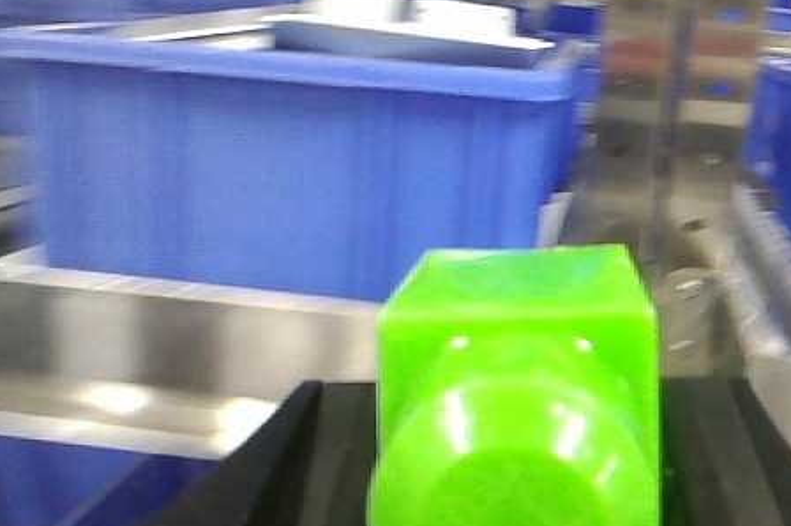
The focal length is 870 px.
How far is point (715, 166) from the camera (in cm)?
59.2
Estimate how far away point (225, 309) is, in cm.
54.3
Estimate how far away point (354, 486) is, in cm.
9.9
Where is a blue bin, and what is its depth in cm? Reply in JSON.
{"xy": [272, 170], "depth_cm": 53.5}
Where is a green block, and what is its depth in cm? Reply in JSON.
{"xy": [516, 491], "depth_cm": 8.5}
